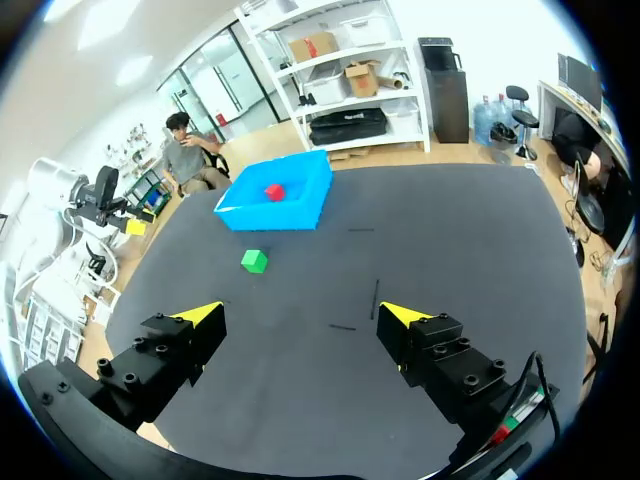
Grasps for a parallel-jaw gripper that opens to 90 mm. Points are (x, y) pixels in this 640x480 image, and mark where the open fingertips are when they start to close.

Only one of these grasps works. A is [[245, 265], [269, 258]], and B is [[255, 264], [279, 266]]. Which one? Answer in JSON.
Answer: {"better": "A", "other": "finger_hits_object"}

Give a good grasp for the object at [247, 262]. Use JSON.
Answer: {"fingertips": [[244, 278], [263, 249]]}

